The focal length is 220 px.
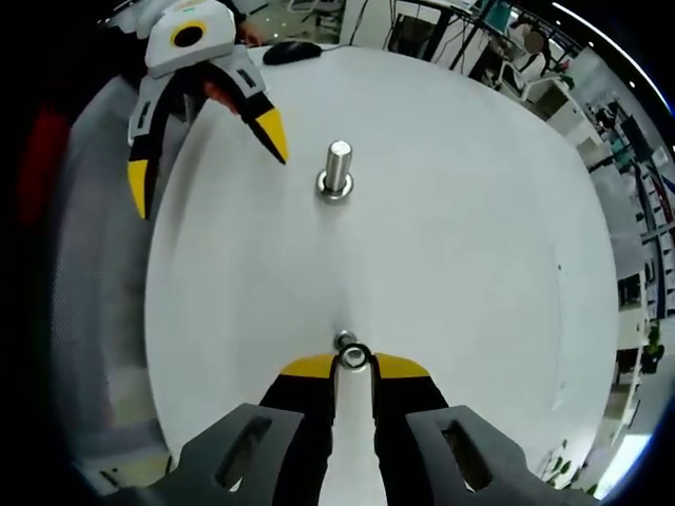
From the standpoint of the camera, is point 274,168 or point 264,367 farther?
point 274,168

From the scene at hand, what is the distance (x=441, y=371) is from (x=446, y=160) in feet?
0.837

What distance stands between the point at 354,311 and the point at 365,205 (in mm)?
105

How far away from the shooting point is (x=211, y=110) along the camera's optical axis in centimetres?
23.4

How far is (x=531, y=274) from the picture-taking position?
0.236 m

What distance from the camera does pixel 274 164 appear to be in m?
0.221

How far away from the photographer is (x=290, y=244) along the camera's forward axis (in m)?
0.202

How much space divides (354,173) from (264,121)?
11.2 centimetres

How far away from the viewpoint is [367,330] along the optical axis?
19.3cm

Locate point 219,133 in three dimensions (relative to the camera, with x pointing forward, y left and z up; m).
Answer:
(0.224, 0.162, 0.162)

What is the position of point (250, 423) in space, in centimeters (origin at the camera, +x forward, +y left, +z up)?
(4.9, 2.8, -5.0)

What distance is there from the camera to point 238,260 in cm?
19.2

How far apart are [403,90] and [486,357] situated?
1.339 ft

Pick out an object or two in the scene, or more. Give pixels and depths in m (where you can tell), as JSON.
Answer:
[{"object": "small washer", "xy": [354, 358], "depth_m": 0.124}, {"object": "large upright bolt", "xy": [338, 169], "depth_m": 0.172}, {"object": "small upright bolt", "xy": [346, 338]}]

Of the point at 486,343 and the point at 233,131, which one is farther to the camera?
the point at 233,131

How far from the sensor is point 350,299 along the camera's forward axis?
7.78 inches

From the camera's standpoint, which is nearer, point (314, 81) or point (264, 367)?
point (264, 367)

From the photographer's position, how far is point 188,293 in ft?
0.583
